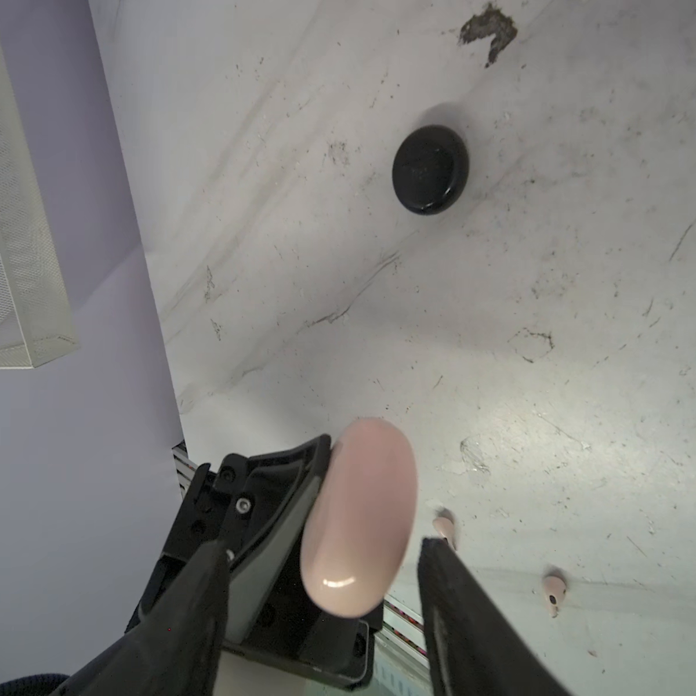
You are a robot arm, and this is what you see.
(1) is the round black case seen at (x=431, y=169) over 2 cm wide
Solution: Yep.
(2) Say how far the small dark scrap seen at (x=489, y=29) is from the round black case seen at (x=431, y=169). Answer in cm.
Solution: Roughly 7.2 cm.
